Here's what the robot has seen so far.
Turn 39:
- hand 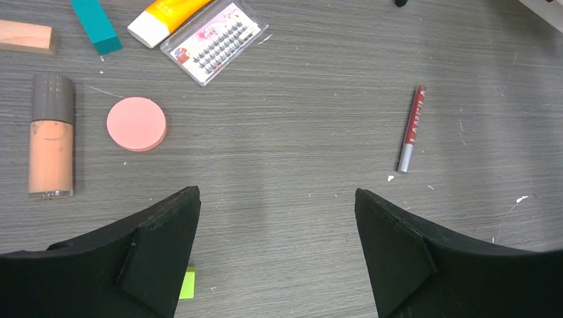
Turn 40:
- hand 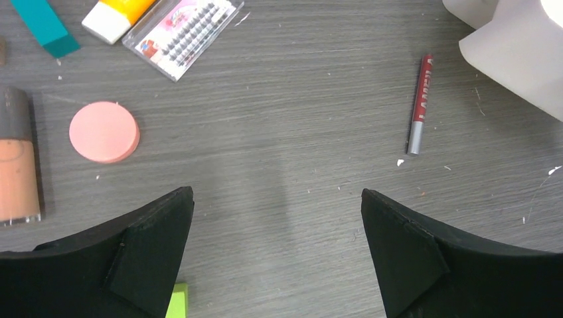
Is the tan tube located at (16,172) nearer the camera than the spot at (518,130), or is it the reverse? The tan tube located at (16,172).
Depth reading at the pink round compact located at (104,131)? 25.5 cm.
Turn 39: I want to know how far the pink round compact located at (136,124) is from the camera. 28.7 cm.
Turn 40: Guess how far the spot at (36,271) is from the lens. 5.4 cm.
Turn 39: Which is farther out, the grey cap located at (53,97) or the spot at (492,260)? The grey cap located at (53,97).
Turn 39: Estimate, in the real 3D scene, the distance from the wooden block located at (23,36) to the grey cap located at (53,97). 7.4 cm.
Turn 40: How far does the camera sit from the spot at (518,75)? 27.3 cm.
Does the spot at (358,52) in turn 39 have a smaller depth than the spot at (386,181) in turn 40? No.
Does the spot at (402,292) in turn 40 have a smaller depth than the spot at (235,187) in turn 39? Yes.
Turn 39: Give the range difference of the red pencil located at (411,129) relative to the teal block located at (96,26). 10.1 cm.
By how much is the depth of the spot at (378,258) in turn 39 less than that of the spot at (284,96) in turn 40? 19.8 cm.
